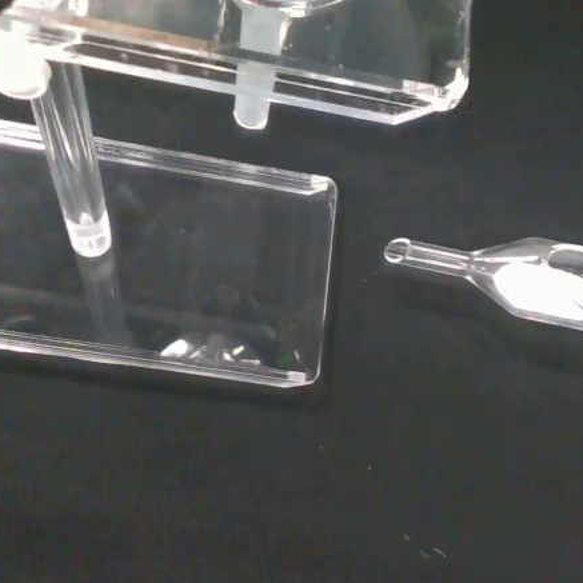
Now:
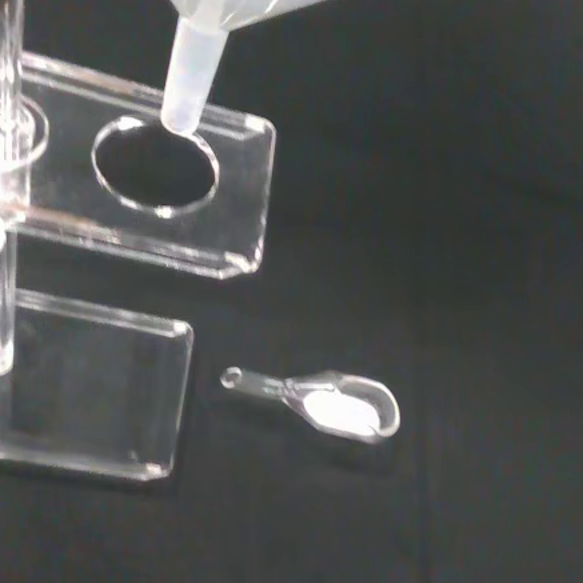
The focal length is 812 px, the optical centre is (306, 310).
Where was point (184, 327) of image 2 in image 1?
[325, 183]
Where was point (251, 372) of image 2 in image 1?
[423, 242]
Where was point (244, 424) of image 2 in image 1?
[413, 311]
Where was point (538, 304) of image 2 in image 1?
out of view
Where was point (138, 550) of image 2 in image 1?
[284, 478]
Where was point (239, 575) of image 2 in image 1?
[415, 510]
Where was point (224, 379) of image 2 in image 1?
[388, 252]
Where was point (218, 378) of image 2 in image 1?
[378, 250]
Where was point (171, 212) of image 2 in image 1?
[307, 10]
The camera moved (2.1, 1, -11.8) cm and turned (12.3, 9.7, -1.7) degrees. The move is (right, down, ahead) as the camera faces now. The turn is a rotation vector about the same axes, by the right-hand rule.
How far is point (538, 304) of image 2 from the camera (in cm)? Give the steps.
In image 1: out of view, so can't triangulate
Estimated depth ≈ 58.8 cm
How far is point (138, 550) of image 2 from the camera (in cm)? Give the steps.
In image 1: (284, 478)
Lens distortion: small
Without the rotation = (284, 478) rotated by (-12.3, -9.7, 1.7) degrees = (129, 674)
Disparity in y = 674 - 550 = 124 px
Pixels from centre = 674 - 310 = 364 px
Depth = (focal length × move down - pixels from centre × move ahead) / disparity = (812 × 1 - 364 × (-11.8)) / 124 = (812 - (-4295.2)) / 124 = 5107.2 / 124 = 41.2 cm
